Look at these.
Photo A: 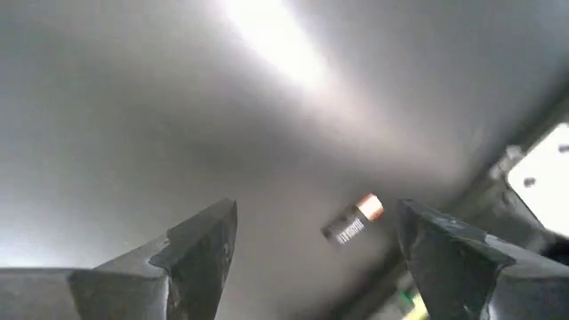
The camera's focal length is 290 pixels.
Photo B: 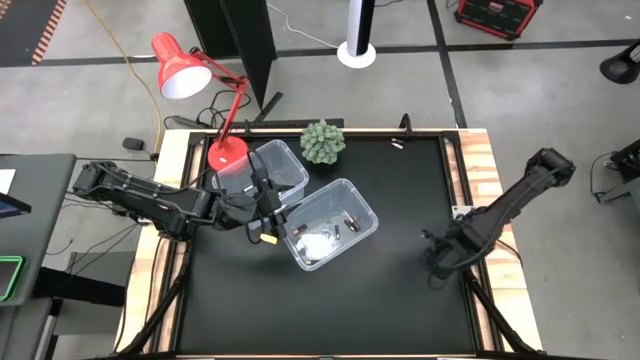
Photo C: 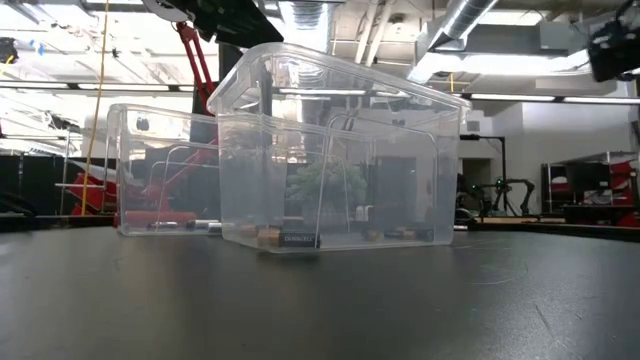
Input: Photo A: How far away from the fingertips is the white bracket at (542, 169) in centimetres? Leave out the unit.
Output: 17.8
